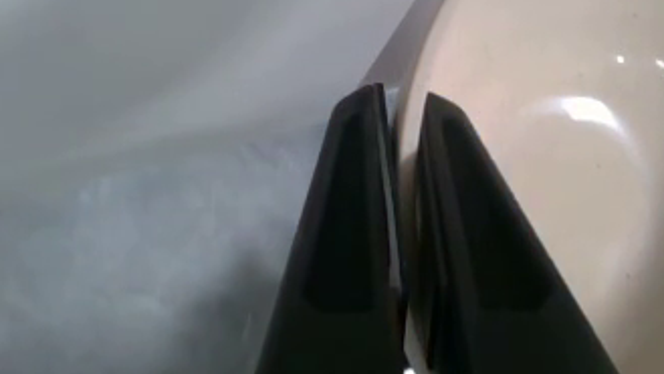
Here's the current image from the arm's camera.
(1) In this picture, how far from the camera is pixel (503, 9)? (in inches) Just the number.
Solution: 6.0
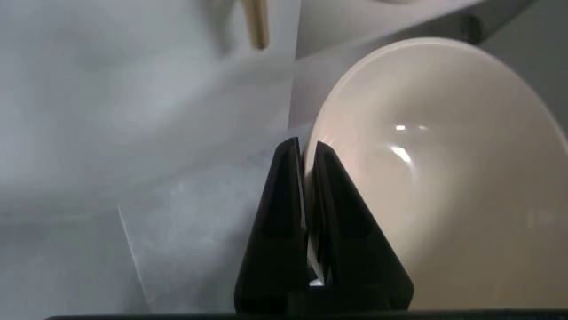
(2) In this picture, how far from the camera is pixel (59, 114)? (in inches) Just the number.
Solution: 8.4
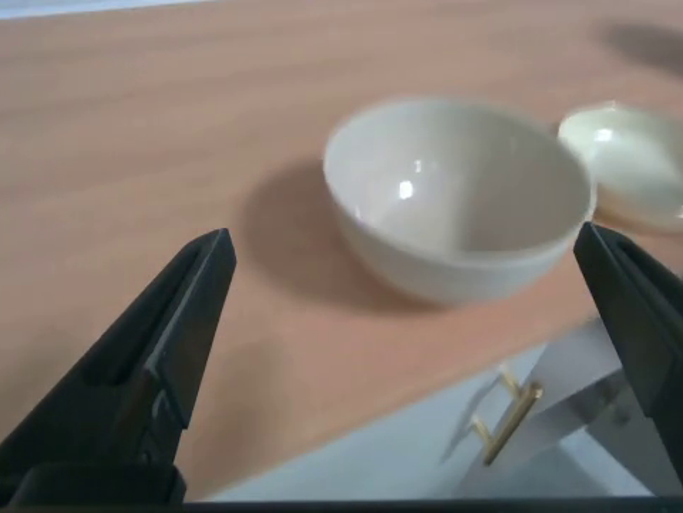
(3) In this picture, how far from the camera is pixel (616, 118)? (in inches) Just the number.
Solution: 14.8
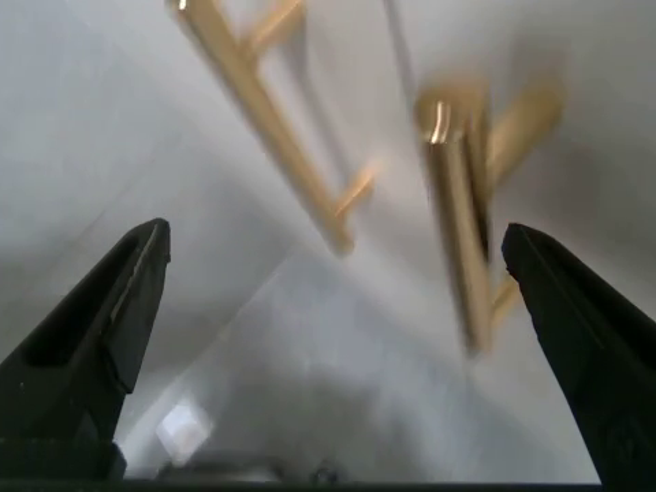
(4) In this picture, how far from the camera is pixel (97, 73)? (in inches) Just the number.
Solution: 19.4
